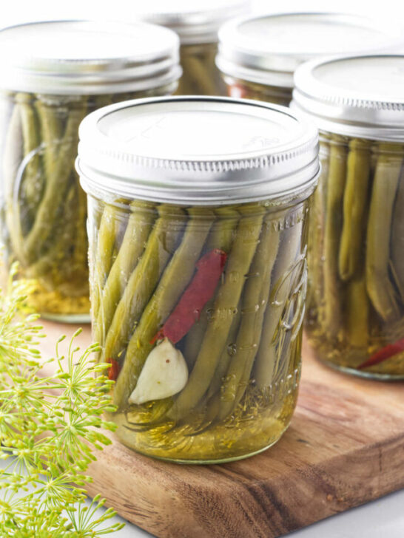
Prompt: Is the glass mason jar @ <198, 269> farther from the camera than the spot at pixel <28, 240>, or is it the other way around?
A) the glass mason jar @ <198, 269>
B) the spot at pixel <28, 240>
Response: B) the spot at pixel <28, 240>

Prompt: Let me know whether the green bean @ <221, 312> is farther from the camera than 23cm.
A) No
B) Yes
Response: B) Yes

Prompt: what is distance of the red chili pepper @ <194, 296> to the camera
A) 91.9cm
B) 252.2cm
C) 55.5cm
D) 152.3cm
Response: C) 55.5cm

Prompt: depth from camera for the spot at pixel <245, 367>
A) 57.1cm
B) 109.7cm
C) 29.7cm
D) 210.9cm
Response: A) 57.1cm

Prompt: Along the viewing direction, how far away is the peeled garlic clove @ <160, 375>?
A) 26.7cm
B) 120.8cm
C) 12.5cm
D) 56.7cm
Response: D) 56.7cm

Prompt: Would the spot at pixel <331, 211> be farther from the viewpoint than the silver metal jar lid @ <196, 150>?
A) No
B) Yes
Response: B) Yes

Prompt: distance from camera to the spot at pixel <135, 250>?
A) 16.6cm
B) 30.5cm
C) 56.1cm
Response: C) 56.1cm

